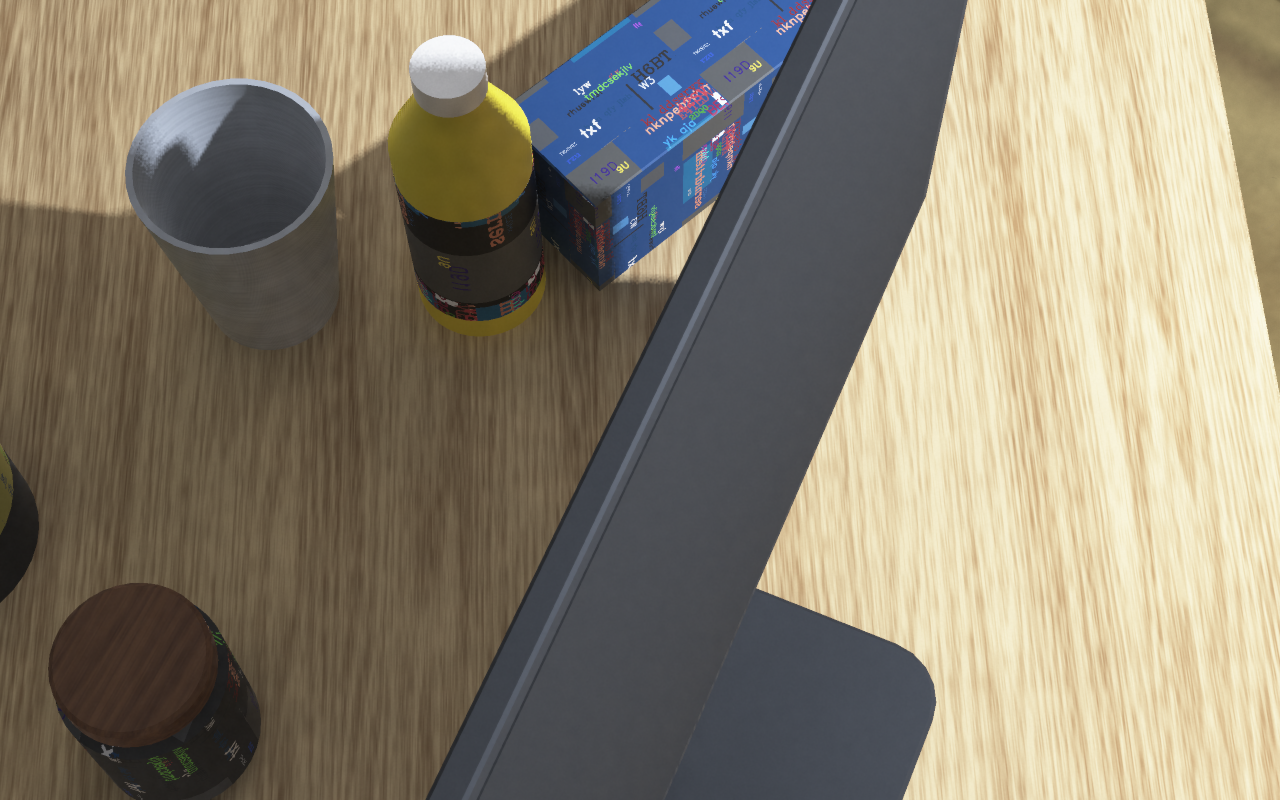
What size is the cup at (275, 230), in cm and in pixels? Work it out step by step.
True span ≈ 12.2 cm
Opposite edges: (177, 95), (333, 310)
Span in the image = √((333 - 177)² + (310 - 95)²) = 266 px
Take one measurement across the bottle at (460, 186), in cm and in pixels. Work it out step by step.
True span ≈ 5.7 cm
Opposite edges: (399, 200), (534, 171)
Span in the image = √((534 - 399)² + (200 - 171)²) = 138 px
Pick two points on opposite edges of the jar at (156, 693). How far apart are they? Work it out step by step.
True span ≈ 6.5 cm
Opposite edges: (88, 751), (223, 638)
Span in the image = √((223 - 88)² + (751 - 638)²) = 176 px
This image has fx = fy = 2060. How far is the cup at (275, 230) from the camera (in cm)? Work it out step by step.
Depth = focal length · true span / span in the image = 2060 · 12.2 / 266 = 94.5 cm
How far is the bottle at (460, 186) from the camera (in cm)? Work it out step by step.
Depth = focal length · true span / span in the image = 2060 · 5.7 / 138 = 85.1 cm
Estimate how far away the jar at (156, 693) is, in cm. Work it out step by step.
Depth = focal length · true span / span in the image = 2060 · 6.5 / 176 = 76.1 cm
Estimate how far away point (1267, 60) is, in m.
1.93
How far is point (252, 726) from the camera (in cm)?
84.1
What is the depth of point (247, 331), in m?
0.92
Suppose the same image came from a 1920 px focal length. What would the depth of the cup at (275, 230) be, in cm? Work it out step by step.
Depth = focal length · true span / span in the image = 1920 · 12.2 / 266 = 88.1 cm
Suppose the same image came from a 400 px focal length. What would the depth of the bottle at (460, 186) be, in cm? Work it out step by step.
Depth = focal length · true span / span in the image = 400 · 5.7 / 138 = 16.5 cm
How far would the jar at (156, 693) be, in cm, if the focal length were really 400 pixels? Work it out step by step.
Depth = focal length · true span / span in the image = 400 · 6.5 / 176 = 14.8 cm
